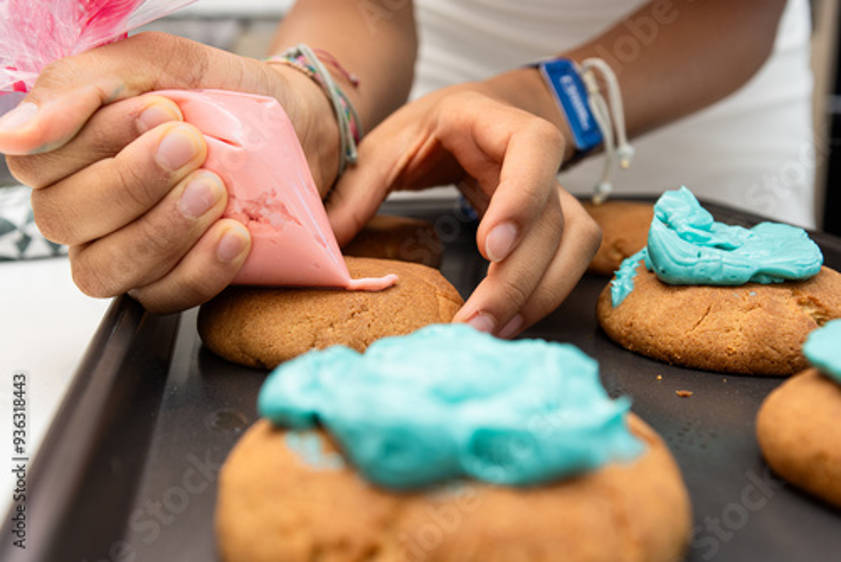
how far away is the elastic bracelet cord seen at (591, 113) from the camera in this shot
Roughly is fine. Use a full sentence. Answer: By my estimate, the elastic bracelet cord seen at (591, 113) is 0.43 meters from the camera.
What distance is the fabric wristband seen at (572, 103) from the camera at? Roughly is fine. Use a full sentence. Answer: The fabric wristband seen at (572, 103) is at a depth of 0.43 meters.
I'm trying to tell which is farther from the camera, the round cookie seen at (323, 315) or the beaded bracelet seen at (332, 93). Use a full sentence. Answer: Measured from the camera, the farther of the round cookie seen at (323, 315) and the beaded bracelet seen at (332, 93) is the beaded bracelet.
From the viewpoint of this shot, is point (26, 15) under 0.76 meters away? (Y/N) Answer: Y
please estimate depth for point (397, 246)
Roughly is fine. Use a full sentence. Answer: The scene depth at point (397, 246) is 0.41 meters.
Measure point (692, 5) to the round cookie seen at (323, 315), straight line. Roughly is fine. Use a full sentence. Answer: Going straight from point (692, 5) to the round cookie seen at (323, 315) covers 0.22 meters.
Let me know the depth of point (374, 414). Roughly is fine. Use a full sentence. Answer: Point (374, 414) lies at roughly 0.25 meters from the camera.
